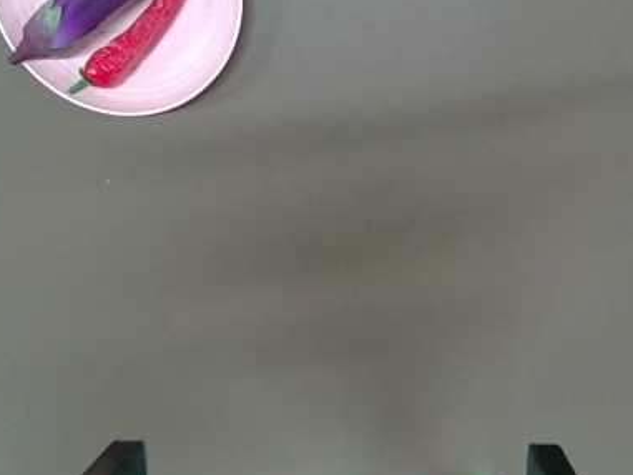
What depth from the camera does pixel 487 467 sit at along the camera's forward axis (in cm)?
71.1

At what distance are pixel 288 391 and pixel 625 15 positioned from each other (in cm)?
48.6

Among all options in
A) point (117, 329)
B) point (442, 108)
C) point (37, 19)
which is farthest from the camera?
point (117, 329)

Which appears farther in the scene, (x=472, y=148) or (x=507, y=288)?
(x=507, y=288)

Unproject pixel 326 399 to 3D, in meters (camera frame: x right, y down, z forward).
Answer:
(0.012, 0.170, 0.685)

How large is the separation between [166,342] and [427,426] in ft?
0.942

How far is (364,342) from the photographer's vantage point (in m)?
0.658

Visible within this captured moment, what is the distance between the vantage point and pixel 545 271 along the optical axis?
62.0cm

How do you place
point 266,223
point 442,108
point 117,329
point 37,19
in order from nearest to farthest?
point 37,19, point 442,108, point 266,223, point 117,329

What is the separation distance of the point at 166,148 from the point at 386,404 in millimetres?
343

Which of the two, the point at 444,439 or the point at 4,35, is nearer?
the point at 4,35

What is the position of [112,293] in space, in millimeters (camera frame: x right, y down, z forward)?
(-196, 53, 649)

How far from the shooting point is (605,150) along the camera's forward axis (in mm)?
572

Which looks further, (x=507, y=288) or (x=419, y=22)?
(x=507, y=288)

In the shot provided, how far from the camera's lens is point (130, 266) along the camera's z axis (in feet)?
2.090

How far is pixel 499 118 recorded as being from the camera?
0.567 m

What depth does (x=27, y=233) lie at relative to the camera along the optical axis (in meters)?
0.629

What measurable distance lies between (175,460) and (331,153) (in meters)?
0.383

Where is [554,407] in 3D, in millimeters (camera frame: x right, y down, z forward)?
(257, 184, 679)

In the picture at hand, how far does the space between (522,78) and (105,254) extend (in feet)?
1.380

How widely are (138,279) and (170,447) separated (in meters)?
0.199

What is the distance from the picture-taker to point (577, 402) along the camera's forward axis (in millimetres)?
675

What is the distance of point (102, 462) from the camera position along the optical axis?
0.143 metres
